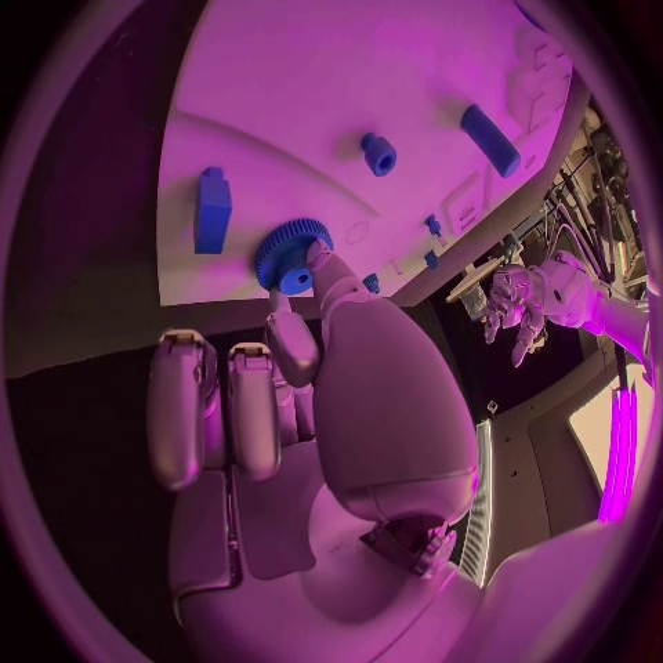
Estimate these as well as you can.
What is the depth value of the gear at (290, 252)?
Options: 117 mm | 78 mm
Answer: 117 mm
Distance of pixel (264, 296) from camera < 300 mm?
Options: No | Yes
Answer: Yes
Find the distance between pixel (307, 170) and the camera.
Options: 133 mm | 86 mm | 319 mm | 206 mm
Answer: 86 mm
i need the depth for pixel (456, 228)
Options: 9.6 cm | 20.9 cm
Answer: 20.9 cm
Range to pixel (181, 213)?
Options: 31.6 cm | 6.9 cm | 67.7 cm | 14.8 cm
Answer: 6.9 cm
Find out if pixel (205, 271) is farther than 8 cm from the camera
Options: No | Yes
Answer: Yes
